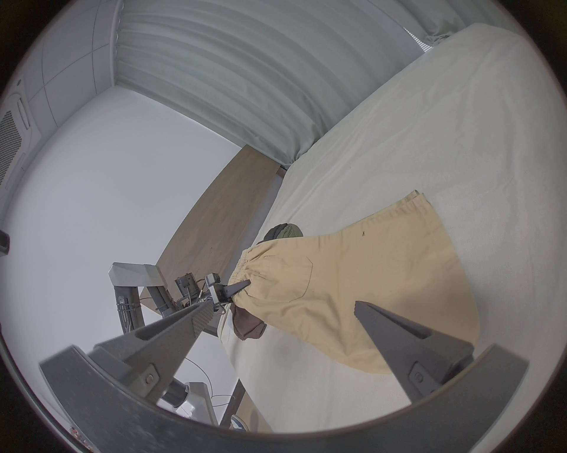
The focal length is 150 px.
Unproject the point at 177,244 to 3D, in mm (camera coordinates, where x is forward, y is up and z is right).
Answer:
(845, -111, -659)

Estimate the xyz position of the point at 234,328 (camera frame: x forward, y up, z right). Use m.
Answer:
(0.472, -0.362, -0.174)

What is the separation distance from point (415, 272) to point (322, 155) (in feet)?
2.603

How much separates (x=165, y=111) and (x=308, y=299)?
6.408 ft

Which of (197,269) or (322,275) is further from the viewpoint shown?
(197,269)

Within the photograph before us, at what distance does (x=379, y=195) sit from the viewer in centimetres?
30.6

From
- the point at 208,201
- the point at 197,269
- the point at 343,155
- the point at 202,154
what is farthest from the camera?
the point at 202,154

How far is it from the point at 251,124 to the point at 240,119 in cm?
10.9

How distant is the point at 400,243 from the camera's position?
199 mm

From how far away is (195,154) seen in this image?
1.122m

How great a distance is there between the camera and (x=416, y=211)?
0.644ft

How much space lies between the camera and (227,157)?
1.273m

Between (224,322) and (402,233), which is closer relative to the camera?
(402,233)

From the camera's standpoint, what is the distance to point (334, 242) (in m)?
0.324

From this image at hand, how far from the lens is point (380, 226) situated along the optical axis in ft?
0.810

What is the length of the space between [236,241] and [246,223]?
0.522ft

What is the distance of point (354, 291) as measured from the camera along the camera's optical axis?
0.739 ft

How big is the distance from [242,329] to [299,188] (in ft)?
2.321

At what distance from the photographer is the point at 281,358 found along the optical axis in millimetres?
287

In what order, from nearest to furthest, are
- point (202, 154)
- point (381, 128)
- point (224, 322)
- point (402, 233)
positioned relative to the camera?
point (402, 233) < point (381, 128) < point (224, 322) < point (202, 154)

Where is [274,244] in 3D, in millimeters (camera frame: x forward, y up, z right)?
(403, -47, -21)

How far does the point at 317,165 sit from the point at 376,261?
0.676m
